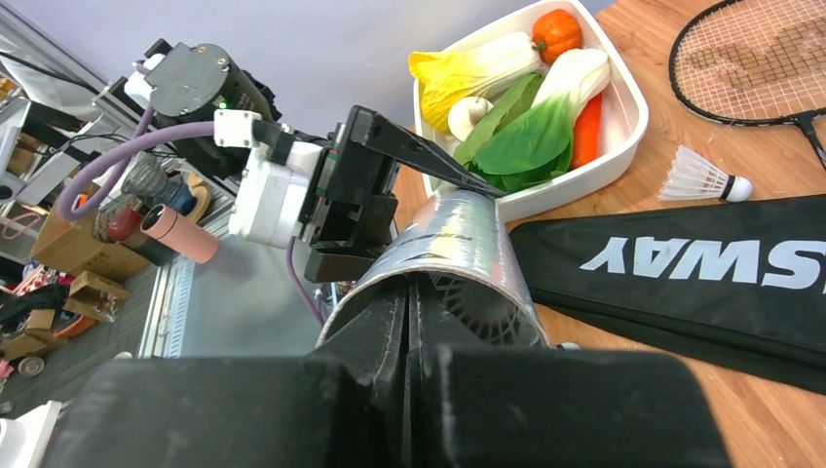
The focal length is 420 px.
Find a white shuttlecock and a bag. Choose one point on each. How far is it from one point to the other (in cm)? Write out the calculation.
White shuttlecock: pixel (697, 180), depth ≈ 42.6 cm
Bag: pixel (697, 280), depth ≈ 40.1 cm
Difference in the image plane ≈ 10.1 cm
Depth difference = 42.6 - 40.1 = 2.5 cm
Distance = sqrt(difference in the image plane^2 + depth difference^2) = sqrt(10.1^2 + 2.5^2) = 10.4 cm
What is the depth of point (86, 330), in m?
2.69
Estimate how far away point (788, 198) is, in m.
0.41
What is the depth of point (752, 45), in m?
0.51
